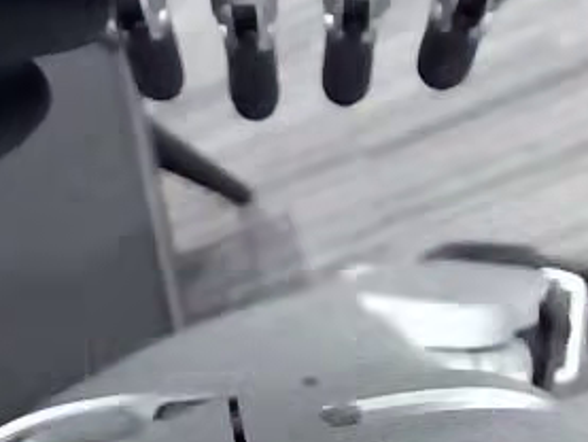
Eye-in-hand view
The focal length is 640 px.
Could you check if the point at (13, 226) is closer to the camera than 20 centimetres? no
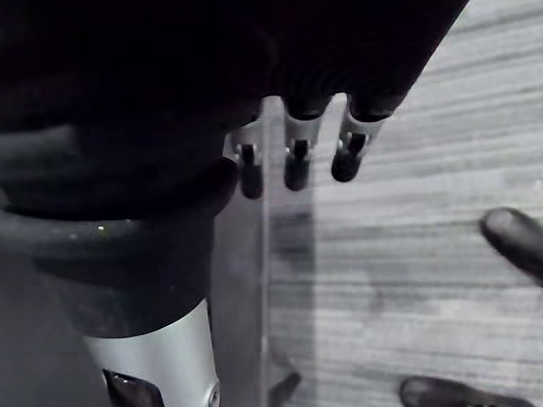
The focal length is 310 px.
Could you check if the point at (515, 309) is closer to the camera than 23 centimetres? no
